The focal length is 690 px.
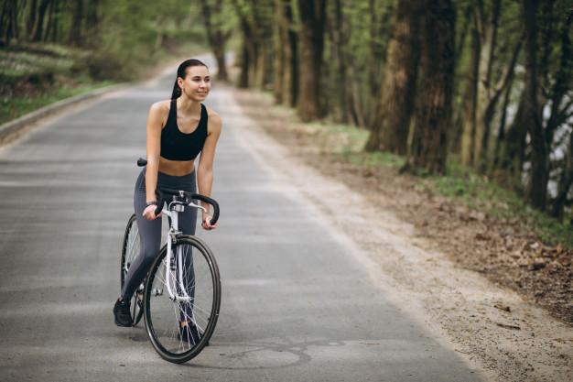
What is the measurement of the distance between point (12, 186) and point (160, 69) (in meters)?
54.9

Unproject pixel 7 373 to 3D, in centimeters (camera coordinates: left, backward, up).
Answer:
(185, -457, -121)

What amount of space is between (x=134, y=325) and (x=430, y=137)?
9901 mm

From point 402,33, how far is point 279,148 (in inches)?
171

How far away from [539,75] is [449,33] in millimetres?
5548

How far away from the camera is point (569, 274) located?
8.00 metres

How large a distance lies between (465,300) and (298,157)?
10.3 metres

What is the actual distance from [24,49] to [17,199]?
71.9 ft

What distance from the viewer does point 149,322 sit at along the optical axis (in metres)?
5.09

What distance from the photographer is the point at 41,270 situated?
695 cm

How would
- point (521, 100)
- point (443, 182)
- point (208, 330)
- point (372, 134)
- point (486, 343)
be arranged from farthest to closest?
point (521, 100) > point (372, 134) > point (443, 182) > point (486, 343) > point (208, 330)

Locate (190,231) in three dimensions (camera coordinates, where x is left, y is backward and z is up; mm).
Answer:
(723, -5203, -305)

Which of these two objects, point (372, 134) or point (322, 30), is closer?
point (372, 134)

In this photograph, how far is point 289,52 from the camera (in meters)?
31.1

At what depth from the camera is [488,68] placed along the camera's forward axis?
20484 millimetres

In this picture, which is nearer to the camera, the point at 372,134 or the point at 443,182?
the point at 443,182

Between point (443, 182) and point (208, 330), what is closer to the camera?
point (208, 330)

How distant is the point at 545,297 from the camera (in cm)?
724

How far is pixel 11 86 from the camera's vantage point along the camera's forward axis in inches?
882

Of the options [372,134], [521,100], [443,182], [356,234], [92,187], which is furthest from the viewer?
[521,100]

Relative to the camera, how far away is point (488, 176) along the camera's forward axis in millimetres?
20406

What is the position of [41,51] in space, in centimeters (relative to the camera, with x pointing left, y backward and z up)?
(1136, -3194, 646)

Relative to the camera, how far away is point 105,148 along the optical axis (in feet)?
50.8
